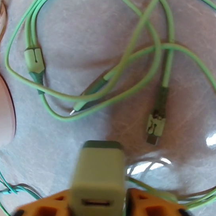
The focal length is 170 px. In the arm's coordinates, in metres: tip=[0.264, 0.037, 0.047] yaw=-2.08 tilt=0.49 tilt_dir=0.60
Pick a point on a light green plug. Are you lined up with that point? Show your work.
Light green plug: pixel (97, 176)
Going straight down, the gripper lands at: (124, 160)
Error right in the image ≈ 0.003 m
Error up in the image ≈ 0.023 m (measured parallel to the ground, though from here the point appears below the landing spot)
Image right, in the arm's axes = (cos(yaw), sin(yaw)) = (cos(-2.08), sin(-2.08)) = (-0.487, -0.873)
Image up, in the arm's axes = (-sin(yaw), cos(yaw)) = (0.873, -0.487)
Move = error right · image right + error up · image up = 0.003 · (-0.487, -0.873) + 0.023 · (0.873, -0.487) = (0.019, -0.014) m
New position = tip + move = (0.264, 0.037) + (0.019, -0.014) = (0.283, 0.023) m
Distance to move = √(0.019² + (-0.014)²) = 0.024 m
Lined up (within 0.02 m)? 0.024 ≥ 0.02, so no
